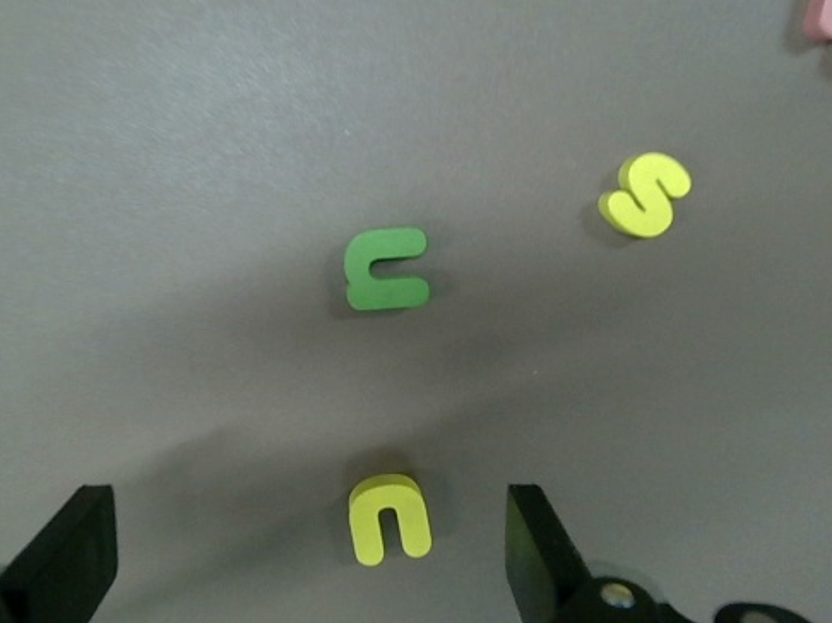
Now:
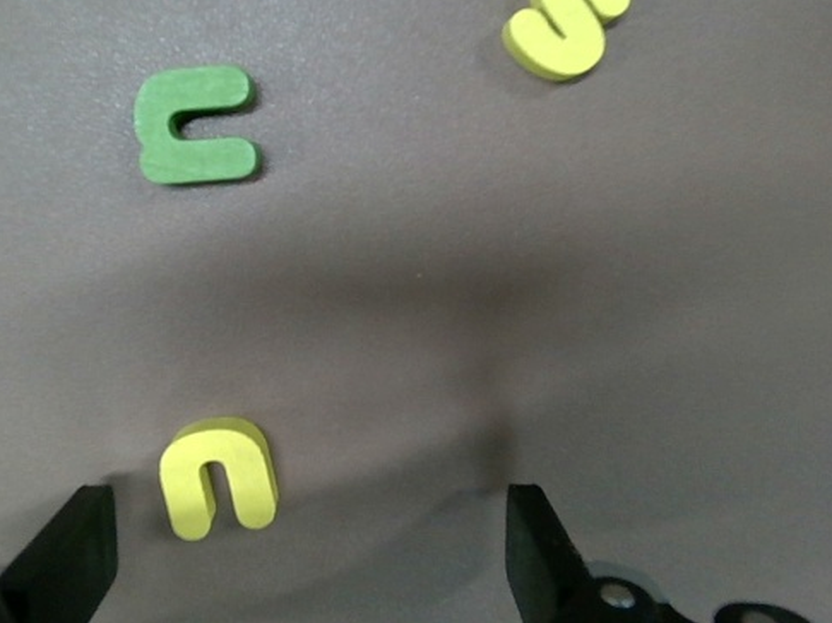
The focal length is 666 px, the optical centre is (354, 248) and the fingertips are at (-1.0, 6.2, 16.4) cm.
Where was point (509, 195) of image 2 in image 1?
[597, 317]
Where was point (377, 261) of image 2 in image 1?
[502, 364]
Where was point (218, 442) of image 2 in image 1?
[392, 494]
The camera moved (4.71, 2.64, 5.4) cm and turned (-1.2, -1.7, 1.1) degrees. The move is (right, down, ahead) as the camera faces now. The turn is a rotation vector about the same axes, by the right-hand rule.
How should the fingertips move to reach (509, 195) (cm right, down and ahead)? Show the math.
In image 1: (597, 317)
Lens distortion: small
Corrected for the turn = (597, 317) rotated by (1.2, 1.7, -1.1) degrees = (620, 299)
Parallax in x = 620 − 509 = 111 px
Pixels from centre = 620 − 354 = 266 px
Depth = (focal length × move right − pixels from centre × move ahead) / parallax = (666 × 4.71 − 266 × 5.4) / 111 = (3136.86 − 1436.4) / 111 = 1700.46 / 111 = 15.3 cm
Right of the camera = (x − centre x) × depth / focal length = (509 − 354) × 15.3 / 666 = 3.6 cm
Down from the camera = (y − centre y) × depth / focal length = (195 − 248) × 15.3 / 666 = -1.2 cm
From the fingertips = (right, down, depth) − fingertips = (3.6, -1.2, 15.3) − (-1.0, 6.2, 16.4) = (4.6, -7.4, -1.1) cm
Between the fingers? no
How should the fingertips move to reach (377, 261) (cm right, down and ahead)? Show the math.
In image 1: (502, 364)
Lens distortion: small
Corrected for the turn = (502, 364) rotated by (1.2, 1.7, -1.1) degrees = (524, 347)
Parallax in x = 524 − 377 = 147 px
Pixels from centre = 524 − 354 = 170 px
Depth = (focal length × move right − pixels from centre × move ahead) / parallax = (666 × 4.71 − 170 × 5.4) / 147 = (3136.86 − 918) / 147 = 2218.86 / 147 = 15.1 cm
Right of the camera = (x − centre x) × depth / focal length = (377 − 354) × 15.1 / 666 = 0.5 cm
Down from the camera = (y − centre y) × depth / focal length = (261 − 248) × 15.1 / 666 = 0.3 cm
From the fingertips = (right, down, depth) − fingertips = (0.5, 0.3, 15.1) − (-1.0, 6.2, 16.4) = (1.5, -5.9, -1.3) cm
Between the fingers? no
